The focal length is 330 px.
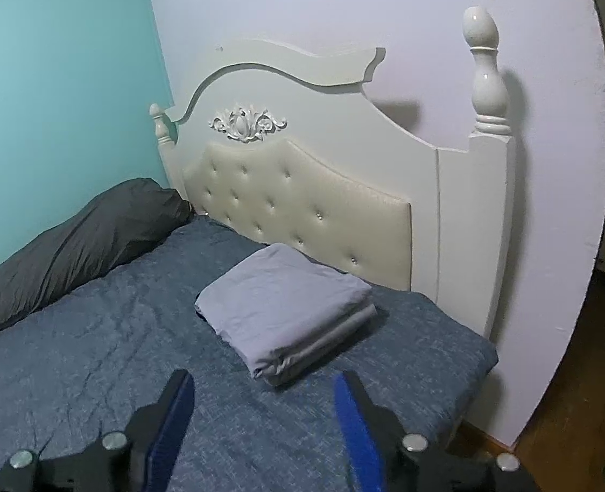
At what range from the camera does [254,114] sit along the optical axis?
2.578ft

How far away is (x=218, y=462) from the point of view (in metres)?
0.400

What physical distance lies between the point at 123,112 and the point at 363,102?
1.021 metres

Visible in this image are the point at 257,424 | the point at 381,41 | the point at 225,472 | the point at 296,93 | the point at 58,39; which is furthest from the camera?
the point at 58,39

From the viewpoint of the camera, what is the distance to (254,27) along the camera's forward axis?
0.743 metres

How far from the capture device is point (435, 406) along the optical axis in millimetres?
427

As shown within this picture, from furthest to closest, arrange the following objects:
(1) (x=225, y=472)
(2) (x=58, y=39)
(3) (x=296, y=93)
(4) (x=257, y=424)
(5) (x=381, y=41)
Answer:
(2) (x=58, y=39) > (3) (x=296, y=93) > (5) (x=381, y=41) > (4) (x=257, y=424) > (1) (x=225, y=472)

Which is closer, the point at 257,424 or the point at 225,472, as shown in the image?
the point at 225,472

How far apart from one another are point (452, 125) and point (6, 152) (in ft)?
4.752

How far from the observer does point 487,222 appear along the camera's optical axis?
0.485m

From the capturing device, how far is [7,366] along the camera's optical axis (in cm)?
65.9

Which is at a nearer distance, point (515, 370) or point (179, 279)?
point (515, 370)

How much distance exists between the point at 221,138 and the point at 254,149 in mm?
170

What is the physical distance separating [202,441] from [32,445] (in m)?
0.413

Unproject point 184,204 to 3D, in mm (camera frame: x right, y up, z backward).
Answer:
(-444, 167, -1211)

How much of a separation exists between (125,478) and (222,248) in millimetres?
1002

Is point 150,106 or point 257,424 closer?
point 257,424

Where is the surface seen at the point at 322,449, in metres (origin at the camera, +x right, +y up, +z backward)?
(0.034, -0.279, -0.400)

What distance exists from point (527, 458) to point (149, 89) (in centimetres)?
180.9

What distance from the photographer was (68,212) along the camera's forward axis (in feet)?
3.690

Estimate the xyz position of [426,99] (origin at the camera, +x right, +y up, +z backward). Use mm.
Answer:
(233, 275, -549)

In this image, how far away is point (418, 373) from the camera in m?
0.491

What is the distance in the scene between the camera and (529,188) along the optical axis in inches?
18.92
